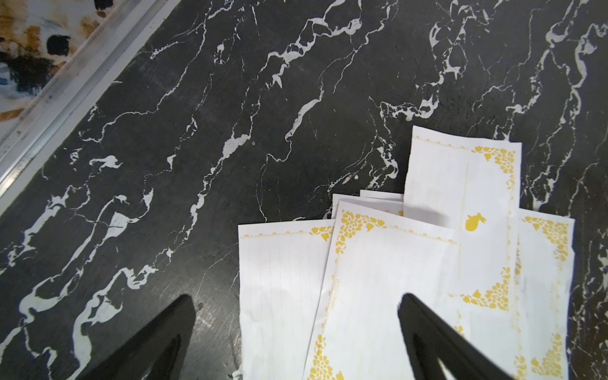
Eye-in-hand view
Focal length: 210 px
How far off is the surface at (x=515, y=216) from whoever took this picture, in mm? 189 millimetres
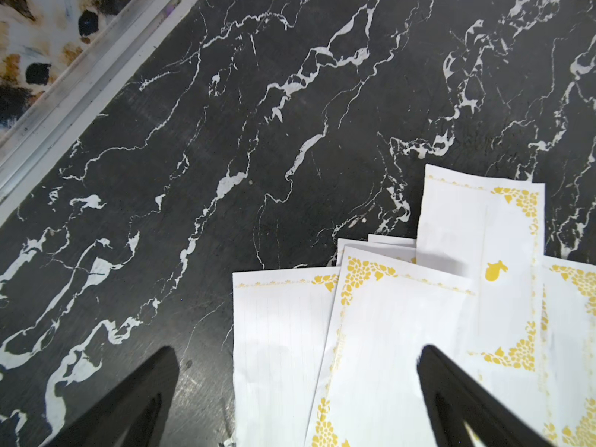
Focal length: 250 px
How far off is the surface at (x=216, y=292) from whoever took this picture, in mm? 188 millimetres
